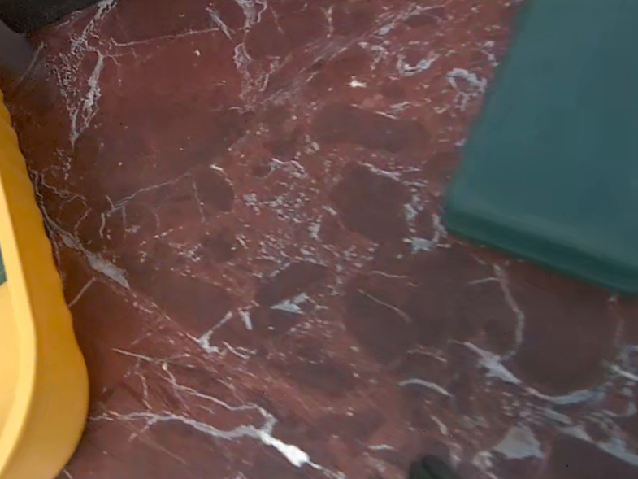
distance from camera to the spot at (x=124, y=365):
0.268m
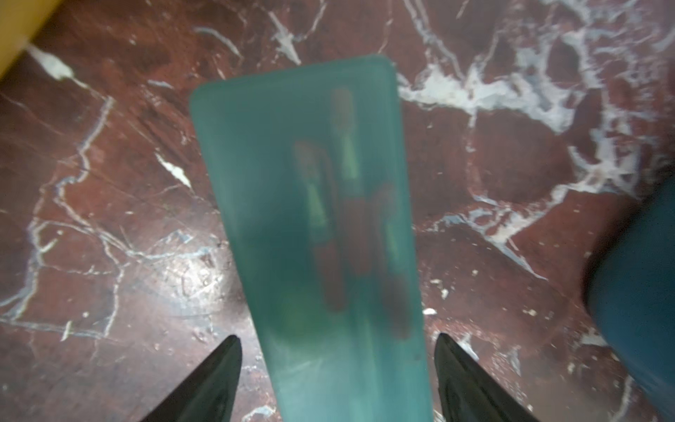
distance from camera to the spot at (x=124, y=364):
0.108m
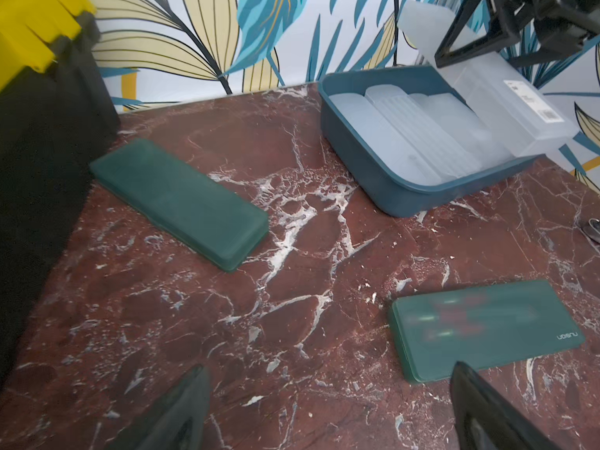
distance from camera to the spot at (x=221, y=109):
0.443m
